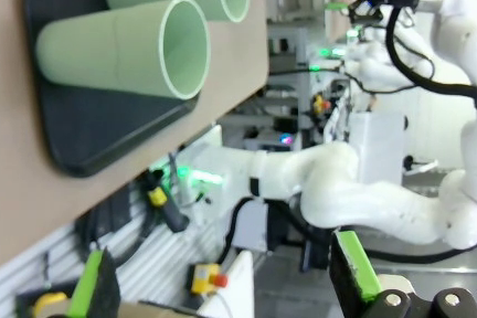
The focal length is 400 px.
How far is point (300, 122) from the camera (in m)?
2.377
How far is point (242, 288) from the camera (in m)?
1.213
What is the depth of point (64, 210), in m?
0.429
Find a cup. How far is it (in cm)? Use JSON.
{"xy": [149, 48], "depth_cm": 30.6}
